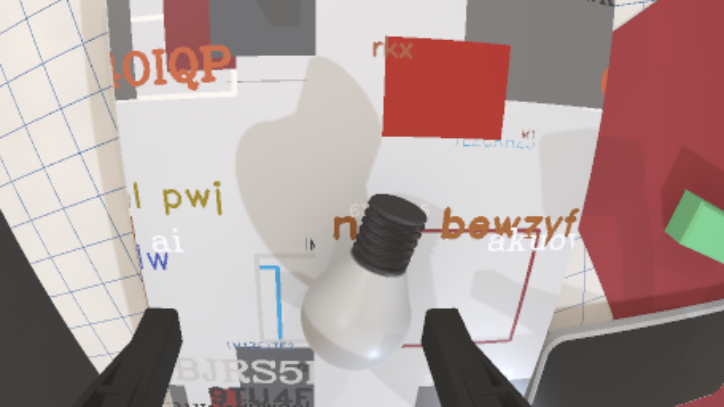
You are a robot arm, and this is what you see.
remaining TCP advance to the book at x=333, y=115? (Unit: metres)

0.044 metres along the approach axis.

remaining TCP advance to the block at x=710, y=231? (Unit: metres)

0.050 metres along the approach axis.

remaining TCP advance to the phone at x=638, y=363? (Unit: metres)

0.059 metres along the approach axis.

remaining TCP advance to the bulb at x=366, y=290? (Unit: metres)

0.018 metres along the approach axis.

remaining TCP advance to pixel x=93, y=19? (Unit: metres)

0.066 metres along the approach axis.

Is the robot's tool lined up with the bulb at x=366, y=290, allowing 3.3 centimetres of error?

yes

